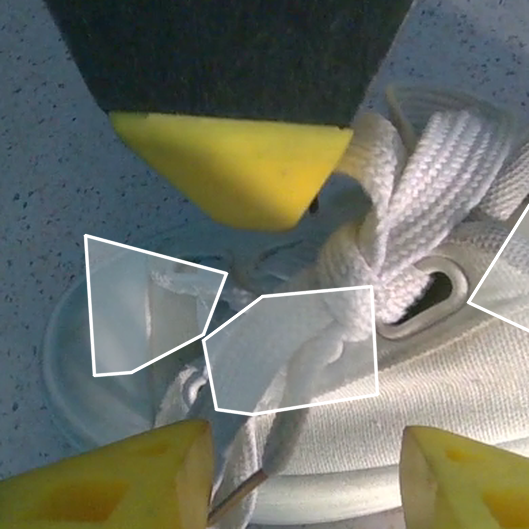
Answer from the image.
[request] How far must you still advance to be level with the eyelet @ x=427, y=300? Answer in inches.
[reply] 1.1
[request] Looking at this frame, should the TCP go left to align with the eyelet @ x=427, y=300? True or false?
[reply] false
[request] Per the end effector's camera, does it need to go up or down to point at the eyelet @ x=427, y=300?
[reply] up
